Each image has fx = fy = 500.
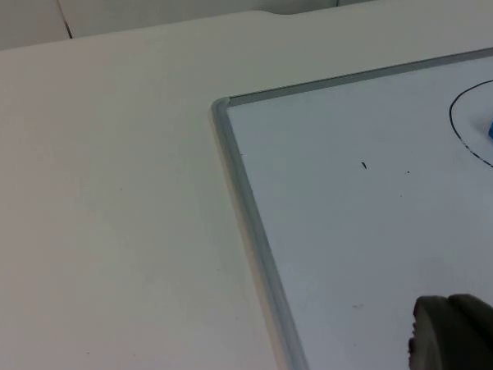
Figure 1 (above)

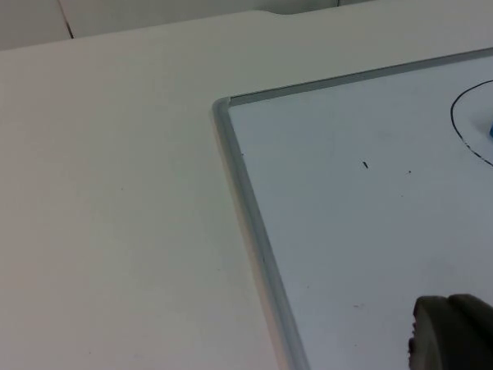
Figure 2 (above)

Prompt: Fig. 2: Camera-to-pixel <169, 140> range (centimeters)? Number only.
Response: 56.6

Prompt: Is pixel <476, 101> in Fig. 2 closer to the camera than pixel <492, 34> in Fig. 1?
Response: Yes

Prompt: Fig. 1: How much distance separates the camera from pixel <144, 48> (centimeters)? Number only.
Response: 69.1

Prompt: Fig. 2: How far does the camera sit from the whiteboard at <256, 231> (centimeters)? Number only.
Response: 47.4

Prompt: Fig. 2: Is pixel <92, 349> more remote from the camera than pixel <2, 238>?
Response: No

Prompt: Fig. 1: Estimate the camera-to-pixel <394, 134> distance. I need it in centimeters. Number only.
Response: 55.1

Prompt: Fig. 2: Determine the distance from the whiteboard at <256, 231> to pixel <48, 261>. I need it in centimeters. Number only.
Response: 19.3

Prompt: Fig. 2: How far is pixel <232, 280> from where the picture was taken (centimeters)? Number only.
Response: 44.2

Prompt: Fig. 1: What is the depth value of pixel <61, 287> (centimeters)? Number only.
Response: 44.6

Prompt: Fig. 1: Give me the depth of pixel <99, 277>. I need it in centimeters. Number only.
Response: 45.1

